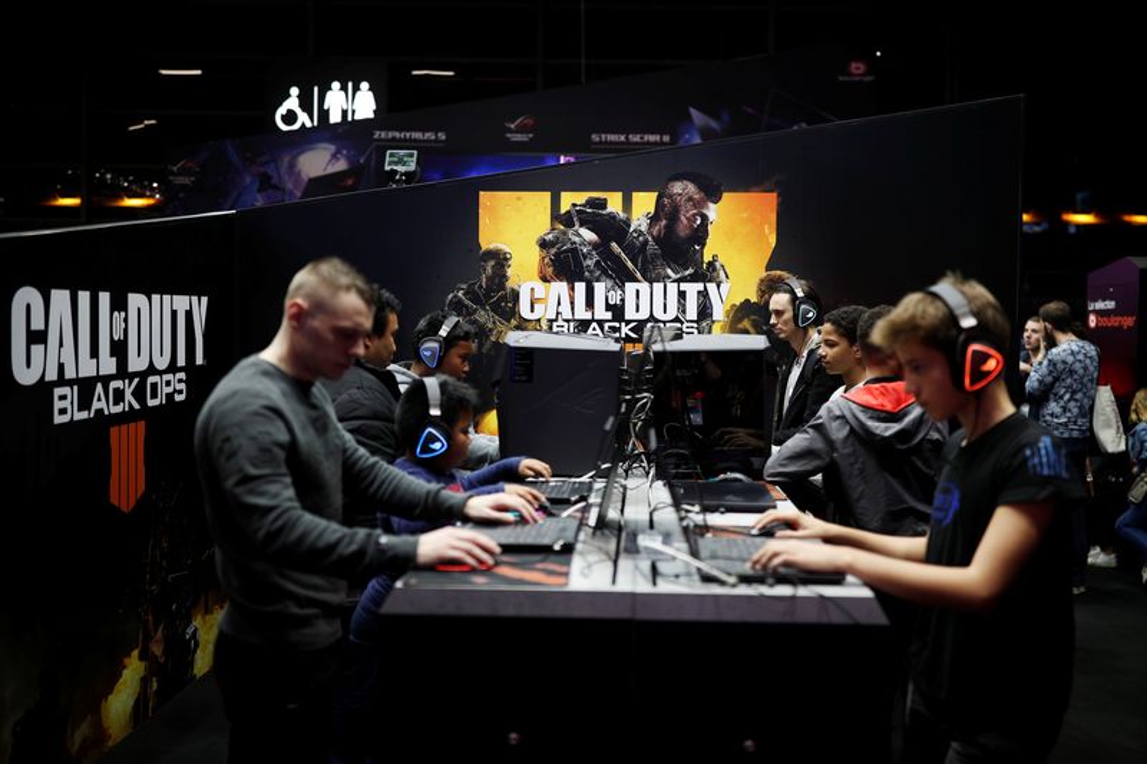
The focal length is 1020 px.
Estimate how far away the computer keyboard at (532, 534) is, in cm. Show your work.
Endpoints: (471, 526), (580, 526)
Physical size ≈ 23.8 cm
Size in the image = 580 - 471 = 109 px
Depth = focal length × physical size / size in the image = 1020 × 23.8 / 109 = 222.7 cm
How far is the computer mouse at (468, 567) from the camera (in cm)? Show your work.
Endpoints: (433, 568), (495, 566)
Physical size ≈ 12.2 cm
Size in the image = √((495 - 433)² + (568 - 566)²) = 62 px
Depth = focal length × physical size / size in the image = 1020 × 12.2 / 62 = 200.7 cm
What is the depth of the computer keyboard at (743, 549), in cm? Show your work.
Endpoints: (707, 564), (845, 574)
Physical size ≈ 27.3 cm
Size in the image = √((845 - 707)² + (574 - 564)²) = 138 px
Depth = focal length × physical size / size in the image = 1020 × 27.3 / 138 = 201.8 cm
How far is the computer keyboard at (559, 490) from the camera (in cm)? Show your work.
Endpoints: (525, 484), (593, 484)
Physical size ≈ 19.0 cm
Size in the image = 593 - 525 = 68 px
Depth = focal length × physical size / size in the image = 1020 × 19.0 / 68 = 285.0 cm
